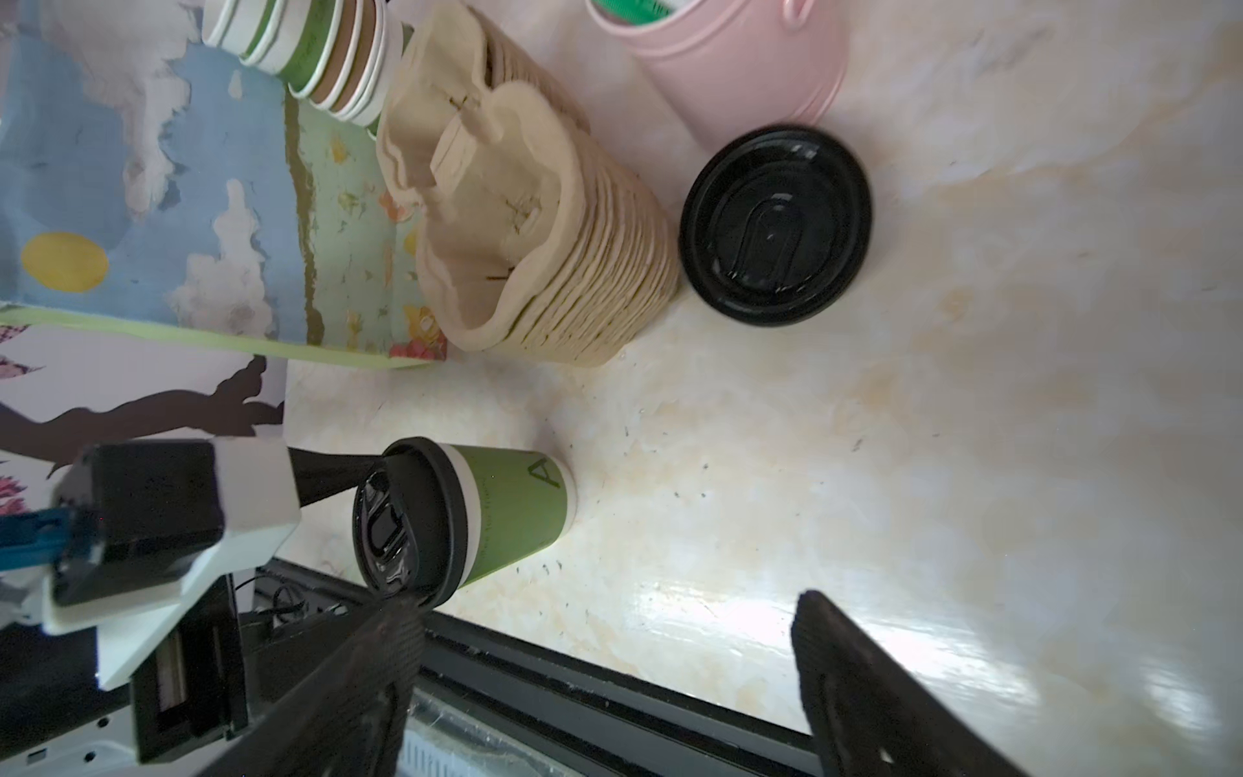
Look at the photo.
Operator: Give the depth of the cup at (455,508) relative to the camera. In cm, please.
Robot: 22.5 centimeters.
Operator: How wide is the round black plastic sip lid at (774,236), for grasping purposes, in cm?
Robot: 9.0 centimeters.
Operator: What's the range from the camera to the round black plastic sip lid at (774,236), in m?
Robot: 0.228 meters.
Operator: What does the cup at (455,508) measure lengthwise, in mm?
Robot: 124 millimeters.
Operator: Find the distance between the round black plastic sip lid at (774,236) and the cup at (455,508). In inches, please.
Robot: 8.4 inches.
